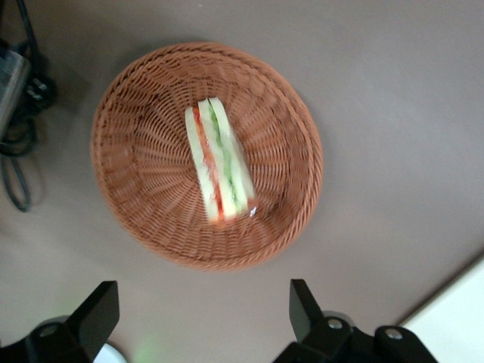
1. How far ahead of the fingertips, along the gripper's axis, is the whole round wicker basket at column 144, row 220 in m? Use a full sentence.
The forward offset of the whole round wicker basket from the gripper's fingertips along the gripper's axis is 0.246 meters.
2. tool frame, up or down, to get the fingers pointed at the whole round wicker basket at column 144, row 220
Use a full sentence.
In gripper coordinates, the vertical direction toward the whole round wicker basket at column 144, row 220 is down.
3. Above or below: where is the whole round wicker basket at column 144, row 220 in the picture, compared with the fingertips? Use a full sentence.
In the picture, the whole round wicker basket at column 144, row 220 is above the fingertips.
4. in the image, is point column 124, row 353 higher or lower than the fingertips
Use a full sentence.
In the image, point column 124, row 353 appears lower than the fingertips.
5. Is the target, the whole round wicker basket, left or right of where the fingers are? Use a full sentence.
To grasp the whole round wicker basket, the jaws have to slide left.
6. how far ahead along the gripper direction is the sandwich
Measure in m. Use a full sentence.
In the pointing direction, the distance still to close between the jaws and the sandwich is 0.140 meters.
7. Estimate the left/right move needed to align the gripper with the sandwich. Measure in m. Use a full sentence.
The horizontal offset in the image from the tool tip to the sandwich is 0.012 meters left.
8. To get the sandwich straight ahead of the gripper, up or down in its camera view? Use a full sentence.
In the camera picture, the vertical way to aim at the sandwich is up.
